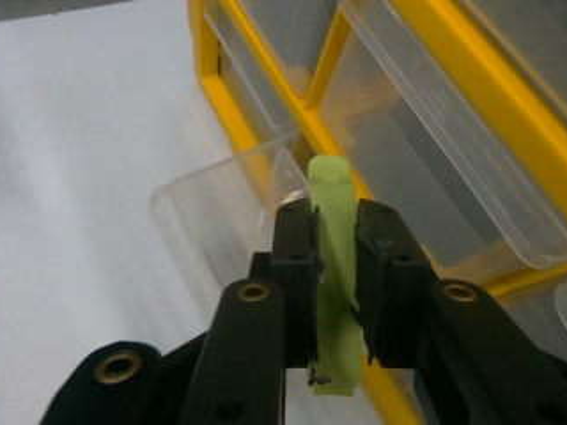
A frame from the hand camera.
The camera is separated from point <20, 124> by thirty-one centimetres.
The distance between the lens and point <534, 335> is fourteen centimetres.
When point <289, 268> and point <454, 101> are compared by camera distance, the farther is point <454, 101>.
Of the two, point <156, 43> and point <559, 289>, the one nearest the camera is point <559, 289>.
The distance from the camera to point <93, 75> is thirty-four centimetres.
